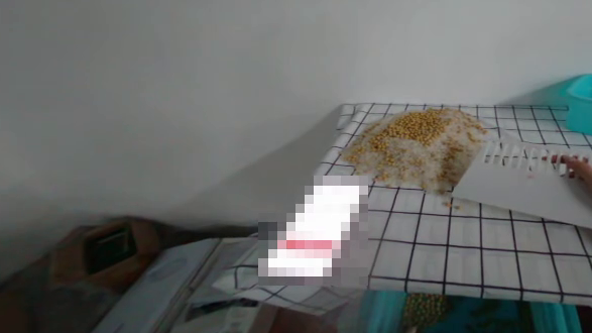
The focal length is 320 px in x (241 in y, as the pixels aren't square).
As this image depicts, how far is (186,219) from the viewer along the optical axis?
1339 millimetres

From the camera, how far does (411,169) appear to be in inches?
18.47

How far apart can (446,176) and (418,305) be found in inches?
8.53

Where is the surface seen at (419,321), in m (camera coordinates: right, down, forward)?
(0.154, 0.255, 0.449)

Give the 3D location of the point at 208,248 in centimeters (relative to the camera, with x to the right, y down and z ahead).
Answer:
(-22.8, 31.0, 127.7)

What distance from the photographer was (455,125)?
0.505 m

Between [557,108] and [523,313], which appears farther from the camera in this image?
[557,108]

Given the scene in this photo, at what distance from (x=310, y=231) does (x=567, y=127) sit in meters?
0.473

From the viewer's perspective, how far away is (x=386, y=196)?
454mm

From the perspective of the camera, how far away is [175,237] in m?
1.425

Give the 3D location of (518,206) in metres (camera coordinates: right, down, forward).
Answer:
(0.266, 0.080, 0.366)

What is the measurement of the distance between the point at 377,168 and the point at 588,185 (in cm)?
28.9

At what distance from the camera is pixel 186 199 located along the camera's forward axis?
1306mm

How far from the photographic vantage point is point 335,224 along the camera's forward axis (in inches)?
18.44

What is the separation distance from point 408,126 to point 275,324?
0.908 m

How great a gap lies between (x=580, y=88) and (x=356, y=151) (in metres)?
0.418

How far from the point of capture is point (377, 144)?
1.701ft

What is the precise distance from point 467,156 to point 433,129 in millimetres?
89

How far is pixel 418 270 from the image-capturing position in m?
0.360
